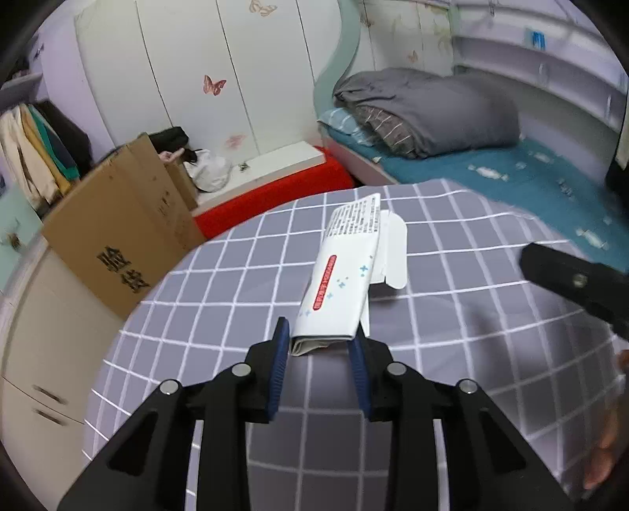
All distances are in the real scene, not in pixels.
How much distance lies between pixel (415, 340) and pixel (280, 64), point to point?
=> It comes to 138.4 centimetres.
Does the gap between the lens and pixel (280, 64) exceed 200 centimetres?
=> no
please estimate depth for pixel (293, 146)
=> The depth is 124.9 centimetres.
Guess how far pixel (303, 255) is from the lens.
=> Around 20.9 centimetres.
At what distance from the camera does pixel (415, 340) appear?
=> Looks like 13.9 centimetres.
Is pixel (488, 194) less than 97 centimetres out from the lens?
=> yes
